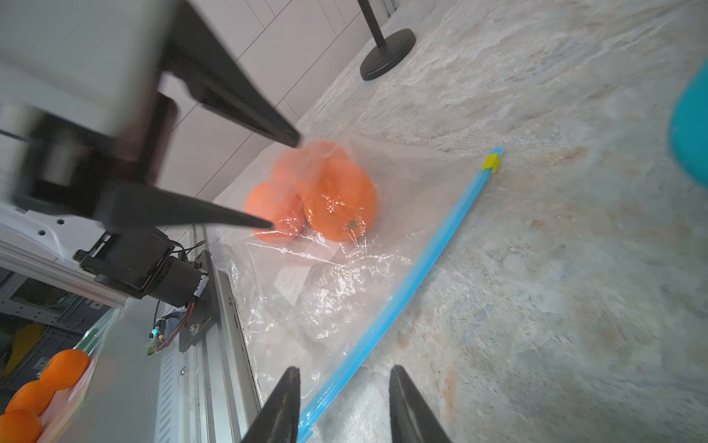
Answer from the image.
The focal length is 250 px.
Which side would I find the light-blue zip strip on relative to my fingers, left or right?
a. left
b. right
Answer: b. right
remaining gripper advance to the light-blue zip strip?
a. 18 cm
b. 8 cm
c. 4 cm
Answer: b. 8 cm
